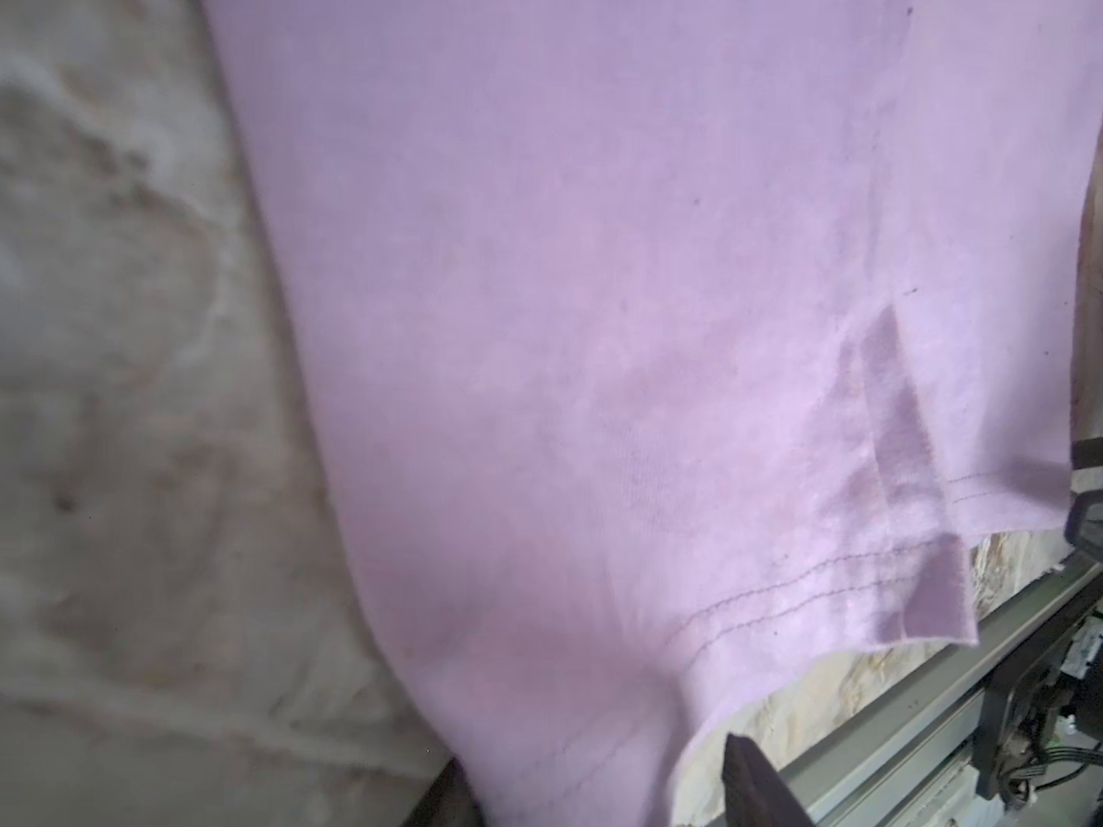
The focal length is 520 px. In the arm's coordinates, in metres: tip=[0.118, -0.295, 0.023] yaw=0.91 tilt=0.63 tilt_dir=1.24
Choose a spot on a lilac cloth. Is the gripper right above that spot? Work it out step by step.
Lilac cloth: pixel (675, 241)
Spot straight below the gripper: (601, 775)
Offset right in the image ~ 0.017 m
Offset up in the image ~ 0.086 m
Image right, in the arm's axes = (cos(yaw), sin(yaw)) = (cos(0.91), sin(0.91)) = (0.614, 0.790)
Image up, in the arm's axes = (-sin(yaw), cos(yaw)) = (-0.790, 0.614)
Move = offset right * image right + offset up * image up = 0.017 * (0.614, 0.790) + 0.086 * (-0.790, 0.614) = (-0.058, 0.066) m
Target = tip + move = (0.118, -0.295) + (-0.058, 0.066) = (0.060, -0.229) m
Distance to move = sqrt((-0.058)**2 + 0.066**2) = 0.088 m
Lined up (within 0.02 m)? 0.088 >= 0.02, so no
